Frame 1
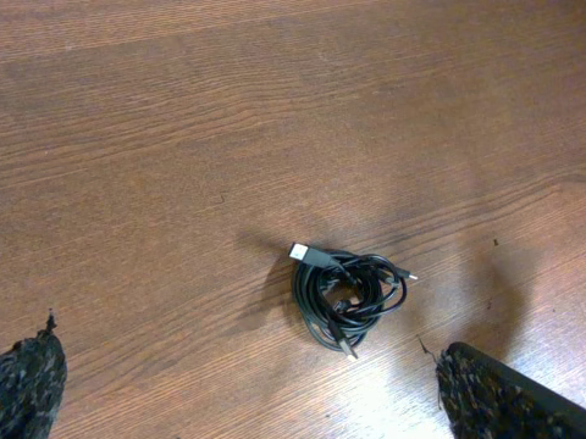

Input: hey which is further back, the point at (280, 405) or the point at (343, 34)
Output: the point at (343, 34)
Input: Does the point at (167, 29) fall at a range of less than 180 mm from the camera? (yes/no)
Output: no
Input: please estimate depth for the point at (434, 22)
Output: ~479 mm
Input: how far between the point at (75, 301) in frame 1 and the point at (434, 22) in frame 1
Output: ~482 mm
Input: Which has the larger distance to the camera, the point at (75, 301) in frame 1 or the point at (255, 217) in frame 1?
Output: the point at (255, 217) in frame 1
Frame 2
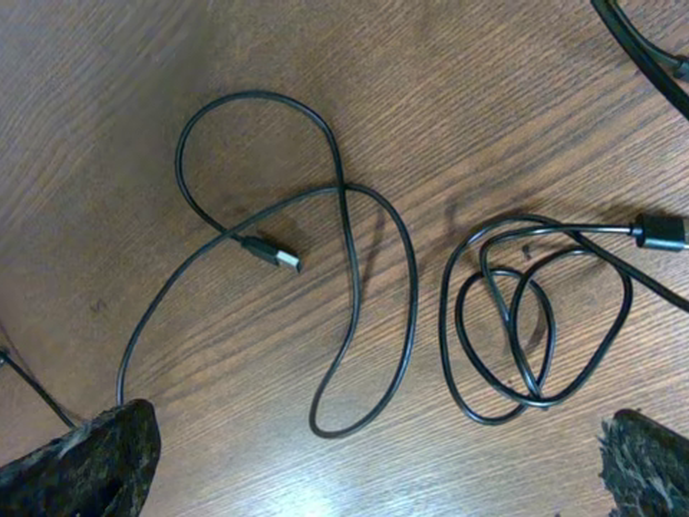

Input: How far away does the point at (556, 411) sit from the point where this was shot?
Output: ~218 mm
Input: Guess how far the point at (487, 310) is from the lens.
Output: ~221 mm
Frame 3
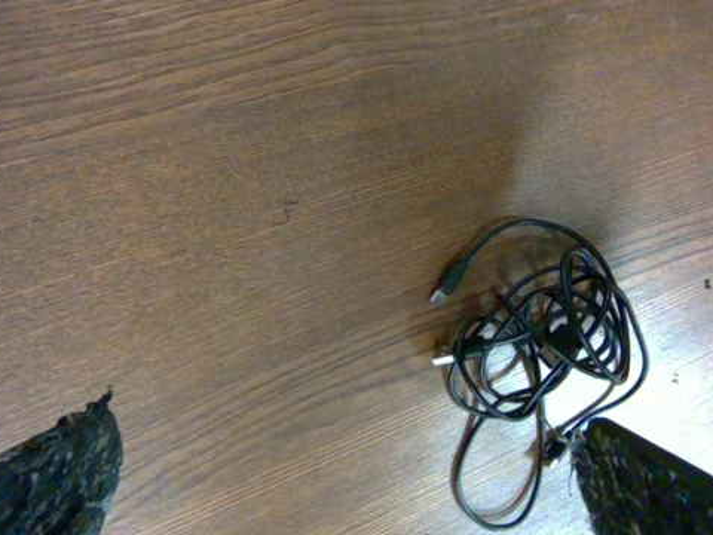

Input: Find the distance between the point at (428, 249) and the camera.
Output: ~266 mm
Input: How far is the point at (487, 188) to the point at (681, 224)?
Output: ~149 mm
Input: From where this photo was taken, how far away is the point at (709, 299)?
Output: ~331 mm
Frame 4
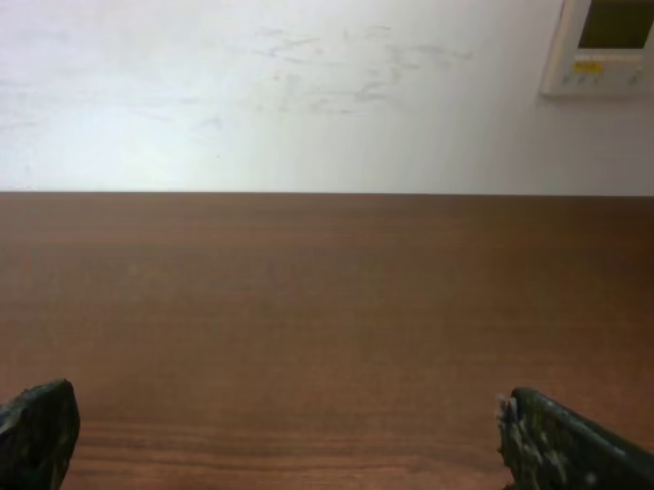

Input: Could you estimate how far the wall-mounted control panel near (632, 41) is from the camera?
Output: ~553 mm
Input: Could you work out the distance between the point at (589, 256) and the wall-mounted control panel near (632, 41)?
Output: ~272 mm
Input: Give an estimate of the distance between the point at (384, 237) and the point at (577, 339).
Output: ~218 mm
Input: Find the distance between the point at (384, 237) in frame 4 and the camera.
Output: ~523 mm
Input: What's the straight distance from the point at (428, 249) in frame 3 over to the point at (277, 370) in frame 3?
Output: ~104 mm
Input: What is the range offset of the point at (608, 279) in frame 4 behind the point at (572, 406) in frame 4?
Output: ~148 mm
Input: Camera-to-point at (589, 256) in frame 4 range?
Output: ~509 mm
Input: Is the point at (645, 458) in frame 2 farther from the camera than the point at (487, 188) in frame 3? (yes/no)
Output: no
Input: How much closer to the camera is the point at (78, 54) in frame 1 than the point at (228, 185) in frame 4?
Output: 292 mm
